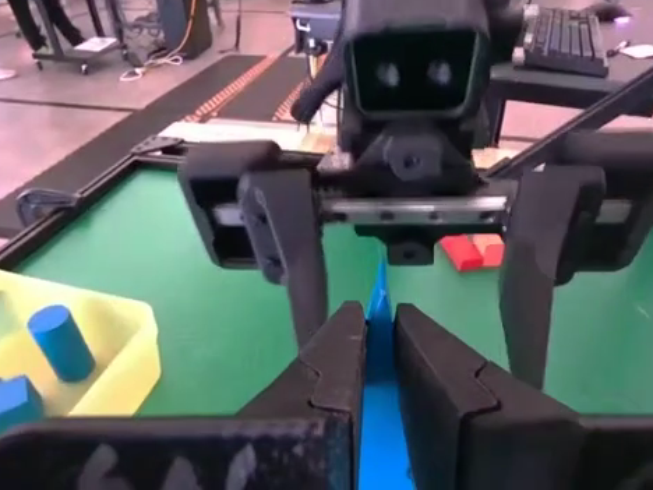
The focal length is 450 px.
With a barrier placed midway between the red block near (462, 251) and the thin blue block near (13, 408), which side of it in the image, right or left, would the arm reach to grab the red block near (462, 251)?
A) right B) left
A

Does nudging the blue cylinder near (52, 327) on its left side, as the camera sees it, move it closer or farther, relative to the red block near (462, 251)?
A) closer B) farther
A

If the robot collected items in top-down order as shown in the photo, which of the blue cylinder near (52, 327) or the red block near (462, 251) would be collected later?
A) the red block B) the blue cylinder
B

